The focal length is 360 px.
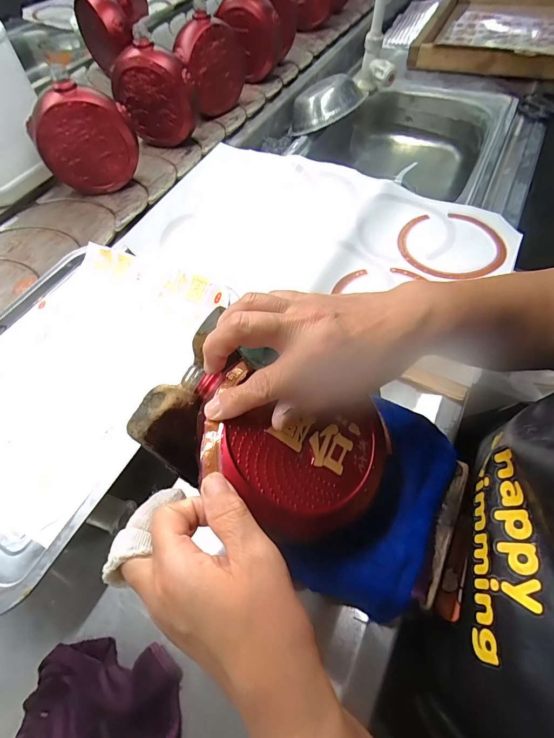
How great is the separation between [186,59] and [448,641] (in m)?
0.893

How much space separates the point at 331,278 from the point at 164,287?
0.772ft

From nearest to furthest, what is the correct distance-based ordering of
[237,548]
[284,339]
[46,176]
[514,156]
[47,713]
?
[237,548] → [284,339] → [47,713] → [46,176] → [514,156]

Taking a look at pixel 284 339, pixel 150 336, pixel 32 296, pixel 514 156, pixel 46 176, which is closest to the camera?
pixel 284 339

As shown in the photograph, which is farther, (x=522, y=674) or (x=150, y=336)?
(x=150, y=336)

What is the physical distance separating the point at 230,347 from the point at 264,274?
1.155 ft

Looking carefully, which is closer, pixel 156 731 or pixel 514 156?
pixel 156 731

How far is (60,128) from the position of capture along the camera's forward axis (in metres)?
0.506

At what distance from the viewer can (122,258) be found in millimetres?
448

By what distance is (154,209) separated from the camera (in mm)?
554

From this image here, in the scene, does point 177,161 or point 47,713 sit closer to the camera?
point 47,713

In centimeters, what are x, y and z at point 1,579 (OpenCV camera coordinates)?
(-20.7, 15.9, 27.4)

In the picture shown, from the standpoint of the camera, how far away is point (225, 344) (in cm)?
22.7

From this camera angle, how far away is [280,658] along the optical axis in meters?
0.163

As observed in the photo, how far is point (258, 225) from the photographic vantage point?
58.5cm

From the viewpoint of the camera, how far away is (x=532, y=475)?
212 millimetres

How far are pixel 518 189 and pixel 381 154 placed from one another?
12.79 inches

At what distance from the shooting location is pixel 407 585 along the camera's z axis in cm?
25.3

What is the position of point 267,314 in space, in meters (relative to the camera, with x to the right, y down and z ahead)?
(-0.006, -0.034, 0.226)

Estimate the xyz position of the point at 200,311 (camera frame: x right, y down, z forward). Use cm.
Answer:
(-8.3, -6.3, 39.3)

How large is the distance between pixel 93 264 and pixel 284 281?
0.841 ft

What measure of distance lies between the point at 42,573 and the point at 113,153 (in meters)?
0.563

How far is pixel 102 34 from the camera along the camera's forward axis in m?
0.785
